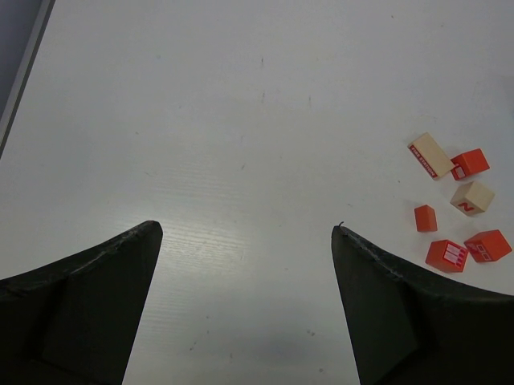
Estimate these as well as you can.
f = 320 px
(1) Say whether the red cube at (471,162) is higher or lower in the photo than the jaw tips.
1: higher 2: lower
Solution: 1
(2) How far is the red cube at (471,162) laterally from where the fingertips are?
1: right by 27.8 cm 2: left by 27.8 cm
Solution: 1
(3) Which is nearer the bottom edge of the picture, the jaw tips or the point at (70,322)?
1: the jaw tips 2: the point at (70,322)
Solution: 2
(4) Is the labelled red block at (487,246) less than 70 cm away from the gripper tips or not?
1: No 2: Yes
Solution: 2
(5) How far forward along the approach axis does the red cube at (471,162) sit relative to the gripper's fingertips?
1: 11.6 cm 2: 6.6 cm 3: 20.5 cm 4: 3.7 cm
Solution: 3
